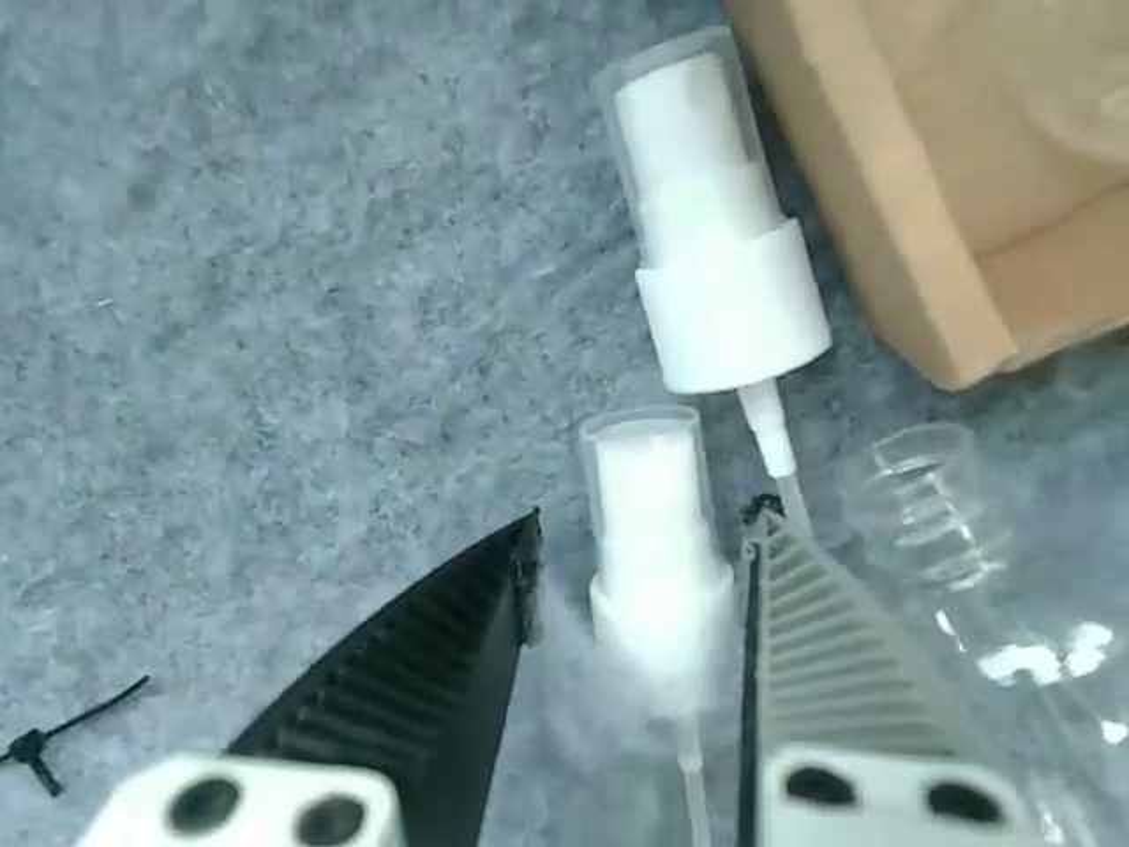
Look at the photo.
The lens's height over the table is 11.9 cm.
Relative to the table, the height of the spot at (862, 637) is 3.8 cm.
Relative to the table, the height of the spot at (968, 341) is 4.3 cm.
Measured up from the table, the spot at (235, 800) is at 6.2 cm.
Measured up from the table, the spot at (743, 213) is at 1.9 cm.
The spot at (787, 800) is 6.1 cm above the table.
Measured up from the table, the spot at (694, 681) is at 1.9 cm.
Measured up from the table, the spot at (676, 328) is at 1.8 cm.
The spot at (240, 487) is 0.0 cm above the table.
